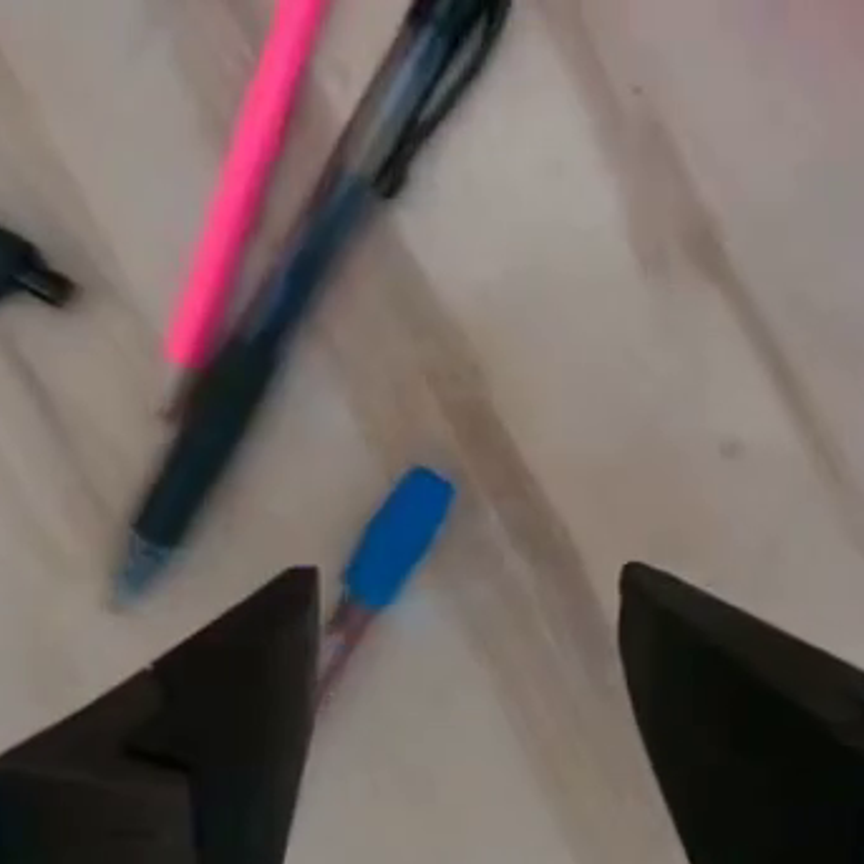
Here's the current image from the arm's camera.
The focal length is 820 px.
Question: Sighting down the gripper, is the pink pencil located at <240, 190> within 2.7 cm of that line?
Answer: No.

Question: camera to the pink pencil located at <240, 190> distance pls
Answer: 13.1 cm.

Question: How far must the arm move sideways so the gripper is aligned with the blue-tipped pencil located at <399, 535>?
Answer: Left: 0.9 cm.

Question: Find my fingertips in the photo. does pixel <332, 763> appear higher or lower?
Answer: Lower.

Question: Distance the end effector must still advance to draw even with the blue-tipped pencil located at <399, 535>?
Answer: 2.7 cm.

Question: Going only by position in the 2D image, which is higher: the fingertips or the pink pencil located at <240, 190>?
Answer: The pink pencil located at <240, 190>.

